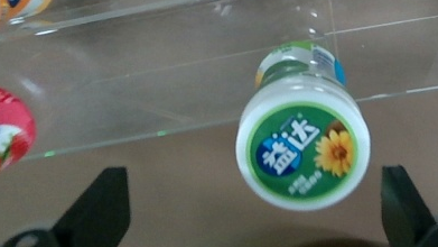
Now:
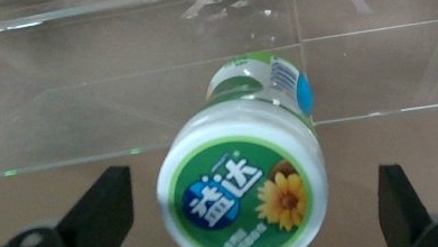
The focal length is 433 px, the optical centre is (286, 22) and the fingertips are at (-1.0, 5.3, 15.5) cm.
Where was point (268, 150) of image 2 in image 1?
[324, 112]
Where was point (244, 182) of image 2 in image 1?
[305, 138]
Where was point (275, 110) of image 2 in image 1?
[325, 82]
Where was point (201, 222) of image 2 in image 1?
[271, 171]
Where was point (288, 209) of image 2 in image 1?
[339, 159]
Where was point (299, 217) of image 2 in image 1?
[347, 165]
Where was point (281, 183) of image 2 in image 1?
[334, 138]
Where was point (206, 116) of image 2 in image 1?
[272, 88]
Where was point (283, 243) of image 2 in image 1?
[335, 186]
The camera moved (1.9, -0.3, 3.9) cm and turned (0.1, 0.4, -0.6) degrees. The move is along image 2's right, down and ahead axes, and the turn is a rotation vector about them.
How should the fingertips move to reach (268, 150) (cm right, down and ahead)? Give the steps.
In image 1: (324, 112)
Lens distortion: small
Without the rotation = (324, 112) rotated by (-0.1, -0.4, 0.6) degrees = (320, 113)
Parallax in x = 320 - 268 = 52 px
Pixels from centre = 320 - 286 = 34 px
Depth = (focal length × move right - pixels from centre × move ahead) / parallax = (433 × 1.9 - 34 × 3.9) / 52 = (822.7 - 132.6) / 52 = 690.1 / 52 = 13.3 cm
Right of the camera = (x - centre x) × depth / focal length = (268 - 286) × 13.3 / 433 = -0.6 cm
Down from the camera = (y - centre y) × depth / focal length = (150 - 22) × 13.3 / 433 = 3.9 cm
Offset = (right, down, depth) - fingertips = (-0.6, 3.9, 13.3) - (-1.0, 5.3, 15.5) = (0.4, -1.4, -2.2) cm
Between the fingers? maybe
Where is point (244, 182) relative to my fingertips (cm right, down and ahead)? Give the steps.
In image 1: (305, 138)
Lens distortion: small
Without the rotation = (305, 138) rotated by (-0.1, -0.4, 0.6) degrees = (301, 139)
Parallax in x = 301 - 244 = 57 px
Pixels from centre = 301 - 286 = 15 px
Depth = (focal length × move right - pixels from centre × move ahead) / parallax = (433 × 1.9 - 15 × 3.9) / 57 = (822.7 - 58.5) / 57 = 764.2 / 57 = 13.4 cm
Right of the camera = (x - centre x) × depth / focal length = (244 - 286) × 13.4 / 433 = -1.3 cm
Down from the camera = (y - centre y) × depth / focal length = (182 - 22) × 13.4 / 433 = 5.0 cm
Offset = (right, down, depth) - fingertips = (-1.3, 5.0, 13.4) - (-1.0, 5.3, 15.5) = (-0.3, -0.3, -2.1) cm
Between the fingers? yes
